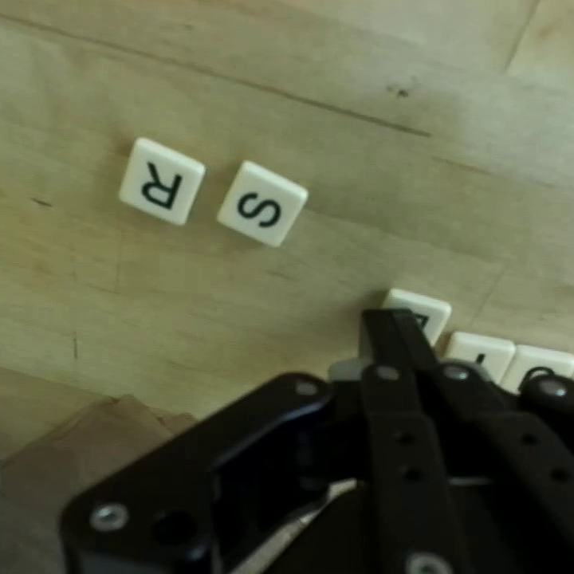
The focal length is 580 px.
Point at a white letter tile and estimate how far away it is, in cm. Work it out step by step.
Location: (428, 307)
Edge pixels: (385, 293), (445, 326)
Apparent span = sqrt((445 - 385)^2 + (326 - 293)^2) = 68 px
Real span ≈ 2.1 cm
Depth = focal length * real span / apparent span = 580 * 2.1 / 68 = 17.9 cm
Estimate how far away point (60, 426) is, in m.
0.220
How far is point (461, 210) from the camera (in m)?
0.153
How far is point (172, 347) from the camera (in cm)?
19.2
